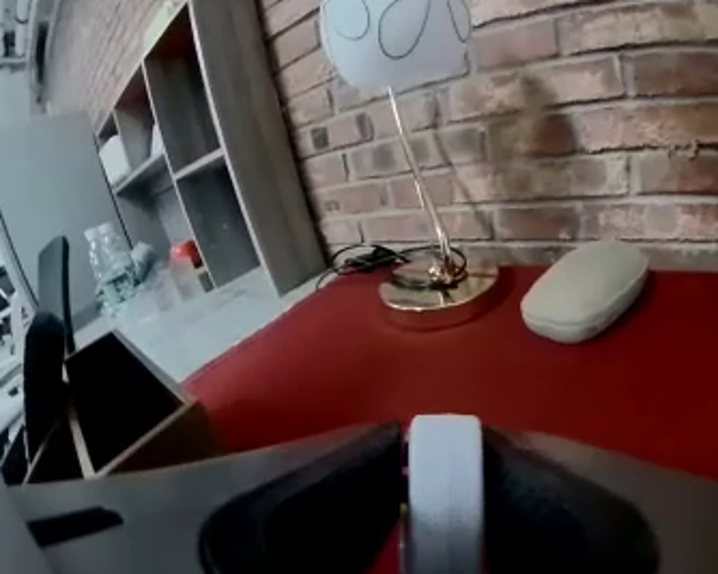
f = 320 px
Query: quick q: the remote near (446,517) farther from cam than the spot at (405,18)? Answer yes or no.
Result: no
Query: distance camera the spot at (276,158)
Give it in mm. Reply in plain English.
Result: Relative to the camera, the spot at (276,158) sits at a depth of 583 millimeters.
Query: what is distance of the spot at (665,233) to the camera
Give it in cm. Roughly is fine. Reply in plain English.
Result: From the lens, the spot at (665,233) is about 28 centimeters away.
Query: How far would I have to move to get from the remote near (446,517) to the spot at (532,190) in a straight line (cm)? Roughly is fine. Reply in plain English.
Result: The remote near (446,517) and the spot at (532,190) sit about 41 centimeters from each other.
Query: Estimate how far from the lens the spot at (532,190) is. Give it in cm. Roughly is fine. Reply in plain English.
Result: In camera coordinates, the spot at (532,190) has a depth of 38 centimeters.
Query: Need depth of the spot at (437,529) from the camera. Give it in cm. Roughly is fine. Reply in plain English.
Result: Along the camera's viewing axis, the spot at (437,529) is 8 centimeters out.
